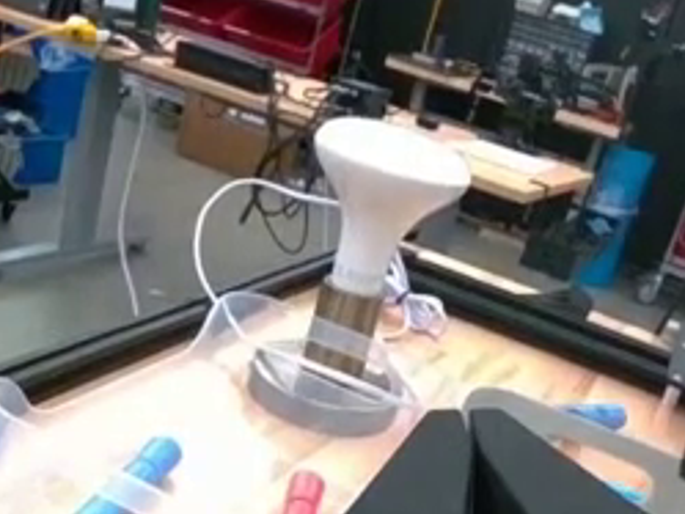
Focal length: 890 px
Let me know the depth of pixel (502, 224).
Answer:
About 2.63 meters
Guess how far pixel (587, 119) is from the lens.
Answer:
About 3.67 meters
Tell me how far into the scene pixel (72, 355) sits, measured from the camera.
Answer:
About 0.51 meters
What's the distance between pixel (587, 119) and pixel (72, 355)?
Answer:
About 3.42 meters
What's the distance to pixel (458, 339) from the camera position?
Answer:
About 0.75 meters
